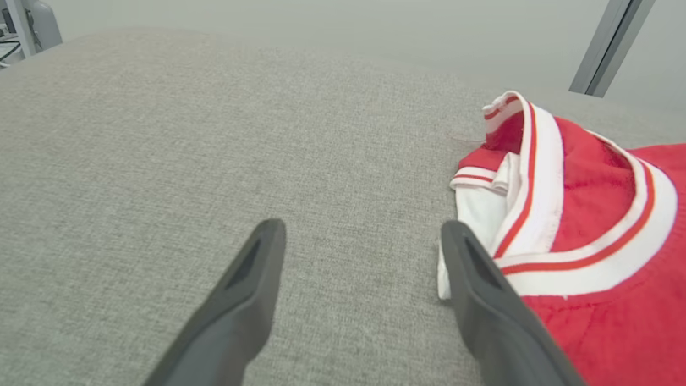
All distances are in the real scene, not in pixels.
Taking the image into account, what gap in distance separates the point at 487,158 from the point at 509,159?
23mm

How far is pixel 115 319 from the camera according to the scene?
16.5cm

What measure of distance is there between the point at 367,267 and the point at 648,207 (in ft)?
0.404

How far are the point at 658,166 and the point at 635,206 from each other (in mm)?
41

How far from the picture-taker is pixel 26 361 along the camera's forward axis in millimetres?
152

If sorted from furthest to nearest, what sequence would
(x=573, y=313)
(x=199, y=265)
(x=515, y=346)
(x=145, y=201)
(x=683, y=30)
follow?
(x=683, y=30) > (x=145, y=201) > (x=199, y=265) > (x=573, y=313) > (x=515, y=346)

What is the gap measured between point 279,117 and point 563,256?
199 mm

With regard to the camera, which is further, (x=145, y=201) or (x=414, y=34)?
(x=414, y=34)

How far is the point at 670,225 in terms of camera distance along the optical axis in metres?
0.159

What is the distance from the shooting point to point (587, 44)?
63.0 centimetres

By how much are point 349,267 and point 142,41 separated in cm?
33.4

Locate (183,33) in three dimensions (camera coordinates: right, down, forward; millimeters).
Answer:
(-158, -159, 428)

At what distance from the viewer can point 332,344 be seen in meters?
0.159

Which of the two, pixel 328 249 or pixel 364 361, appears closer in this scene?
pixel 364 361

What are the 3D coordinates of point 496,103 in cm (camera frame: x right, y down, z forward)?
(9.0, -5.3, 23.8)

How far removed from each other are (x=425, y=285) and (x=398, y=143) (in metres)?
0.115

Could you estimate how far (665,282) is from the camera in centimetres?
14.6

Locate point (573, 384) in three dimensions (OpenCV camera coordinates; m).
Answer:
(0.036, 0.030, 0.060)

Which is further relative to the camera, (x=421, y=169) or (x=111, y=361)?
(x=421, y=169)

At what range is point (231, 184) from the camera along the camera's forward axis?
22.7 cm

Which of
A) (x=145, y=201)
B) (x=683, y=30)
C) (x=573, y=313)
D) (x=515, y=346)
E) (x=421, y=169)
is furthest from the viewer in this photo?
(x=683, y=30)

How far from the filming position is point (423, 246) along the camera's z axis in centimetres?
19.9

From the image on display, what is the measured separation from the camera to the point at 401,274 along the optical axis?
0.185 m
